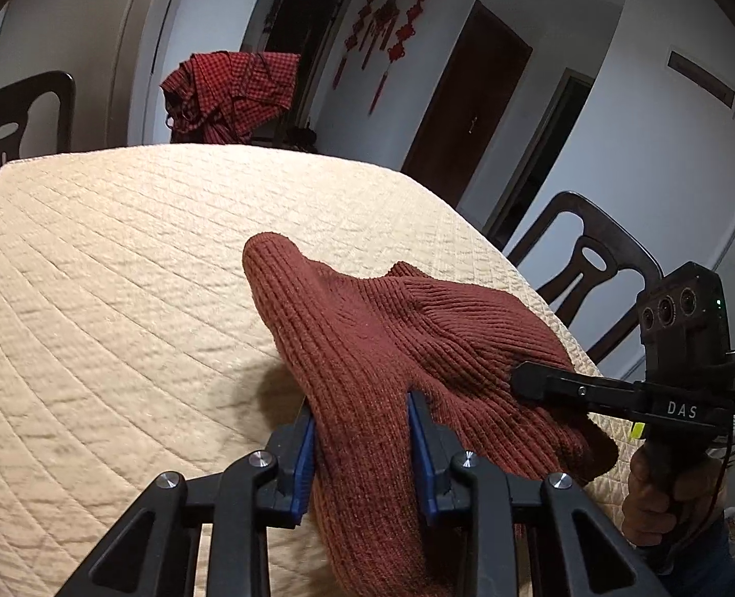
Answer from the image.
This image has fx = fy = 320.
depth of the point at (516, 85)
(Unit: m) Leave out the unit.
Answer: 2.206
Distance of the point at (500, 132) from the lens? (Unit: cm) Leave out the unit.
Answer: 251.3
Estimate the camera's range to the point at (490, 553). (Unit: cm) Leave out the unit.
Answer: 4.6
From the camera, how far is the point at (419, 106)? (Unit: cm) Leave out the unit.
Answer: 212.2
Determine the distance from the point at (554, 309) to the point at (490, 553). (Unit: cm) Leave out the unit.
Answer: 83.4
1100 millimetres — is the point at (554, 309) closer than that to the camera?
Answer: Yes.
